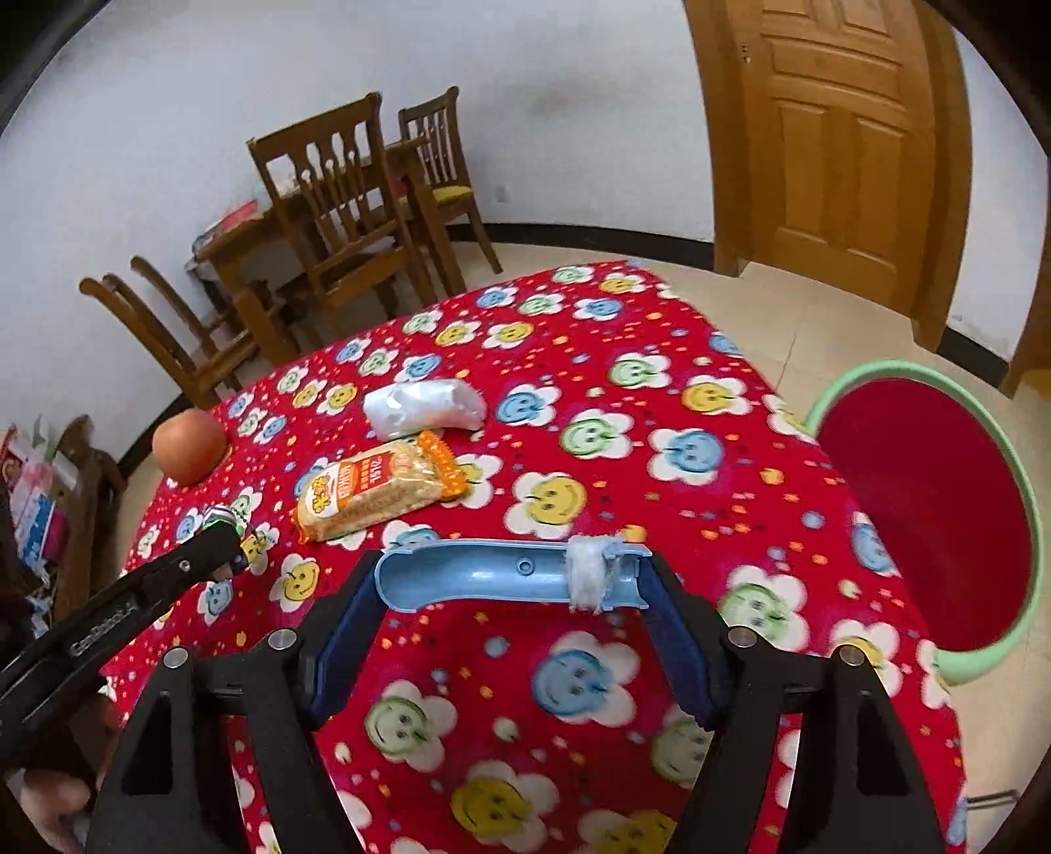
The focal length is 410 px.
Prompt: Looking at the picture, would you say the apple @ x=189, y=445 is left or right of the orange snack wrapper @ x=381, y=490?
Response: left

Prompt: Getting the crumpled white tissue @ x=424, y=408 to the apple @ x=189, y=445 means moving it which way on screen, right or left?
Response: left

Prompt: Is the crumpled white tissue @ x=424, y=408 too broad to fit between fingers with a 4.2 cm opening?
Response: no

